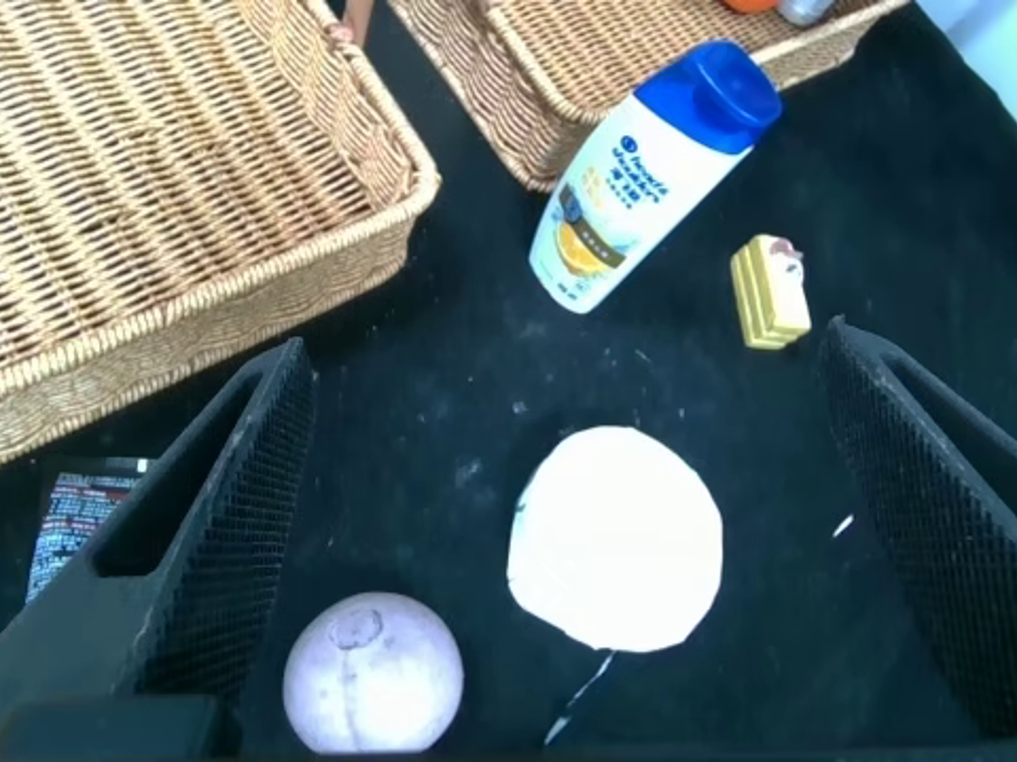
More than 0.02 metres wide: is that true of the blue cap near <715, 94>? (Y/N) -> Y
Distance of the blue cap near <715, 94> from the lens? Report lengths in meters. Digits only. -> 0.265
